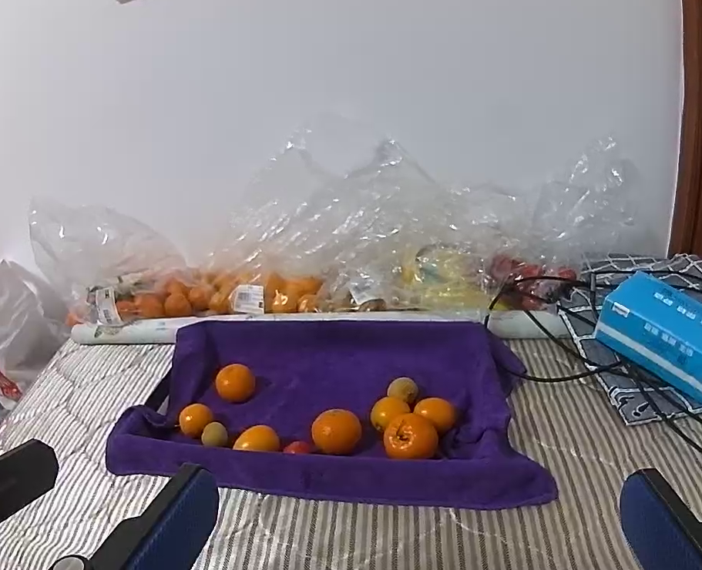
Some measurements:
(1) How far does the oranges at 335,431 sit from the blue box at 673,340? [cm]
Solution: 32 cm
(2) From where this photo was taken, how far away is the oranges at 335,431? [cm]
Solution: 38 cm
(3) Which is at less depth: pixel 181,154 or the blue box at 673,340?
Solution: the blue box at 673,340
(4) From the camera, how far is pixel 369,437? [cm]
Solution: 41 cm
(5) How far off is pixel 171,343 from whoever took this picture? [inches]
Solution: 24 in
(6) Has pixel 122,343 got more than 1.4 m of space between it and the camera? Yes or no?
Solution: no
